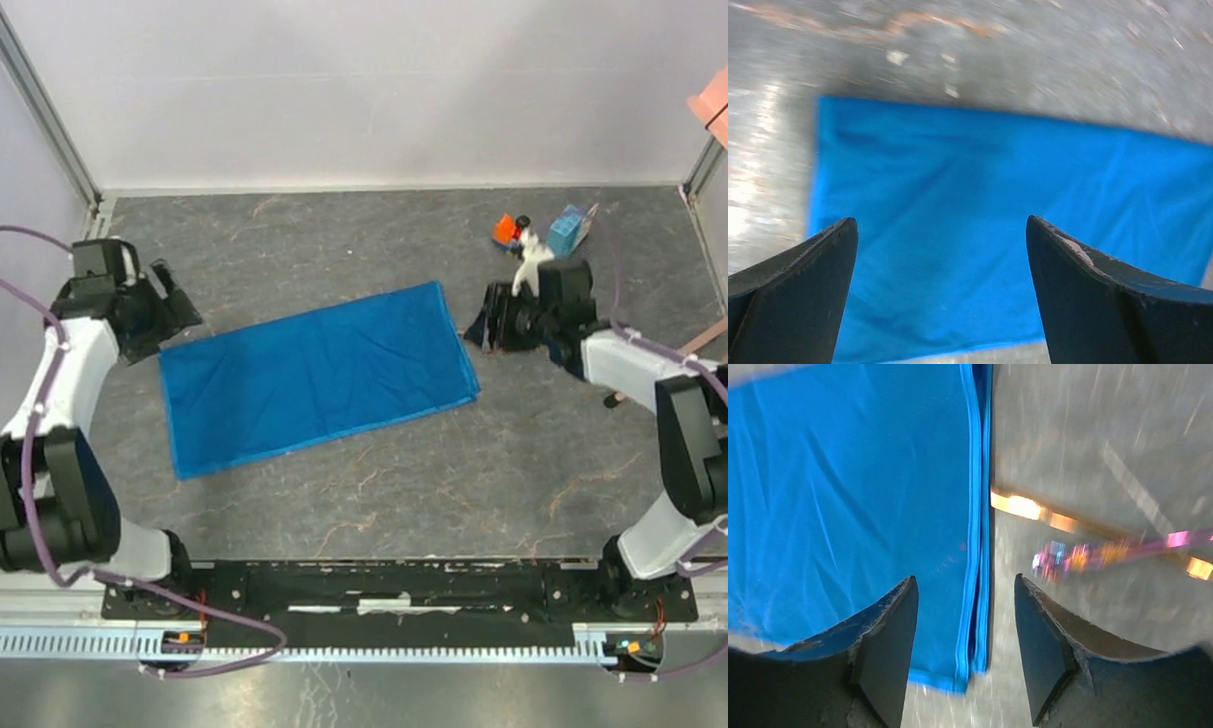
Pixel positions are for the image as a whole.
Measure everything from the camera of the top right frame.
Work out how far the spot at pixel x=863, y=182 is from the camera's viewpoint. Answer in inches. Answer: 9.4 in
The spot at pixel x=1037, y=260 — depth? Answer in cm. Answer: 13.2 cm
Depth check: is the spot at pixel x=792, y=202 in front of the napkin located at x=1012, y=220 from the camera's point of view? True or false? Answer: true
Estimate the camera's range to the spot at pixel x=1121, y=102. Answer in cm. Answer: 31.9 cm
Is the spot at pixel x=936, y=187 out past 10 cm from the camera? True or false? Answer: true
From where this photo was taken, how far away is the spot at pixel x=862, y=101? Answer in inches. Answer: 8.8 in
